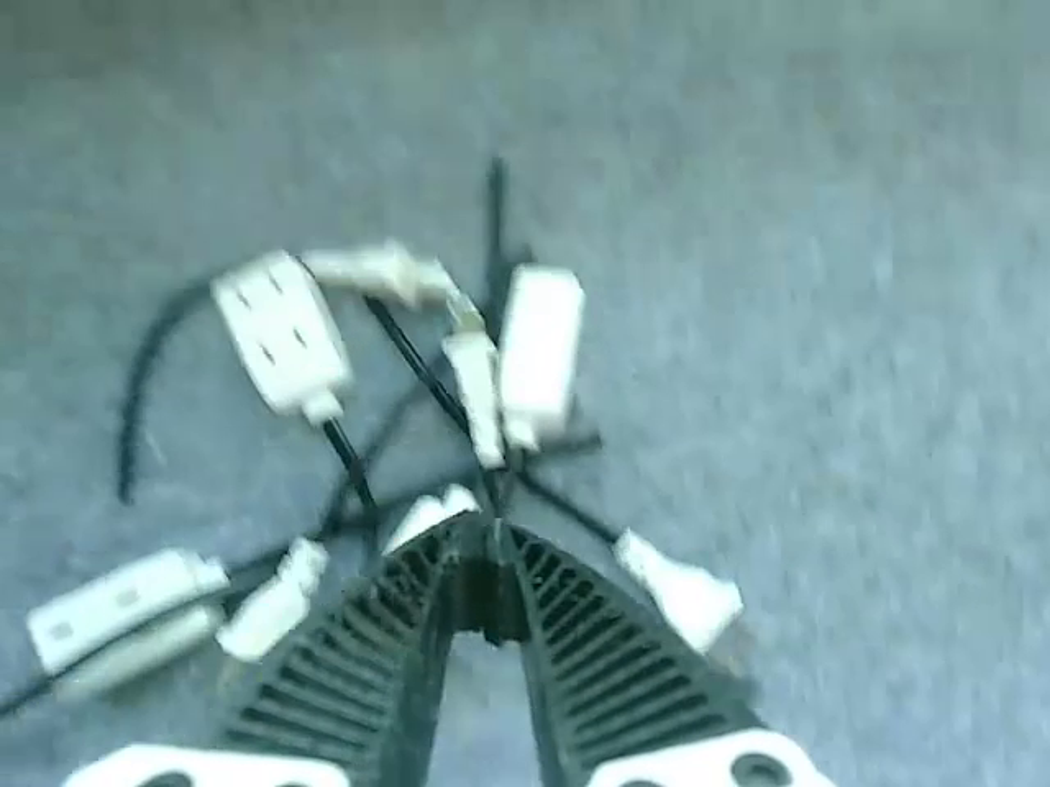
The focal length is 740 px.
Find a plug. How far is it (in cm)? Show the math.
Position in the image: (698, 602)
Edge pixels: (627, 530), (726, 628)
Size in the image = √((726 − 627)² + (628 − 530)²) = 139 px
True size ≈ 4.5 cm
Distance from the camera = focal length × true size / size in the image = 740 × 4.5 / 139 = 24.0 cm
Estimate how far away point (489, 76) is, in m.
0.299
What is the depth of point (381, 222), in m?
0.283
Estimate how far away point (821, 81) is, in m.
0.293
